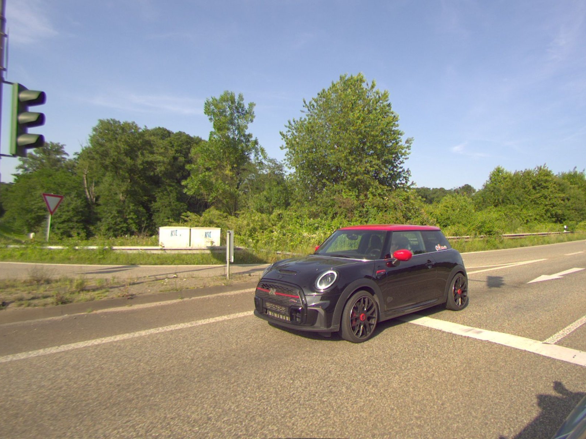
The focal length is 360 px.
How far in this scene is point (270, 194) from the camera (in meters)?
43.2

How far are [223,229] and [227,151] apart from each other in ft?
17.5

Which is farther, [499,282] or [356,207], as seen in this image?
[356,207]

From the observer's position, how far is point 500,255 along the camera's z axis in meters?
16.9

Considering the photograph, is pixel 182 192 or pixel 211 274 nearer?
pixel 211 274

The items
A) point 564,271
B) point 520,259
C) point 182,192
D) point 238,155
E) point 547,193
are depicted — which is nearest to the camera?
point 564,271

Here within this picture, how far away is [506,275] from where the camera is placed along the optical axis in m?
10.2

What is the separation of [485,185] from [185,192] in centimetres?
4456

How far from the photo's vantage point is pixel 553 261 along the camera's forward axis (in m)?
14.1

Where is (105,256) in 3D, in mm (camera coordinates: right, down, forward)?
(-8004, 1549, 15932)

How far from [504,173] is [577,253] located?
37.9 meters

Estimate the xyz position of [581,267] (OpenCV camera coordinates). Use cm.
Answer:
(980, 156, 1198)

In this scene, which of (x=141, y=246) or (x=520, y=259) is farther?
(x=141, y=246)

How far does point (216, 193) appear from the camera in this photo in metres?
20.9

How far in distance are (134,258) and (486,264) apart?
14.1 m

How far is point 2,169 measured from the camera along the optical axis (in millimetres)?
6069

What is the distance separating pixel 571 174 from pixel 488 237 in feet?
126

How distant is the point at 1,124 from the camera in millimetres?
6085

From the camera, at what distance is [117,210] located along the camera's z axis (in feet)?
267

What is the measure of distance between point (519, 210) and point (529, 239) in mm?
15857

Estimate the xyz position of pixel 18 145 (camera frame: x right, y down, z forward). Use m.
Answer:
(-4.45, -1.17, 6.08)

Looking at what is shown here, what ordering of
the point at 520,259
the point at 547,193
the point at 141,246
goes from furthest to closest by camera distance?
the point at 547,193
the point at 141,246
the point at 520,259

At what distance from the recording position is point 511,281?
892 centimetres
